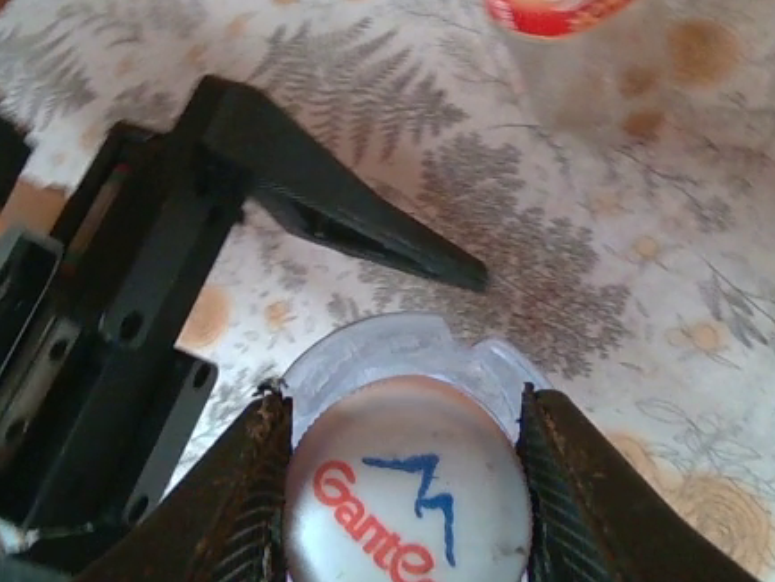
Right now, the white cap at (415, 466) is 1.2cm from the gripper tips.
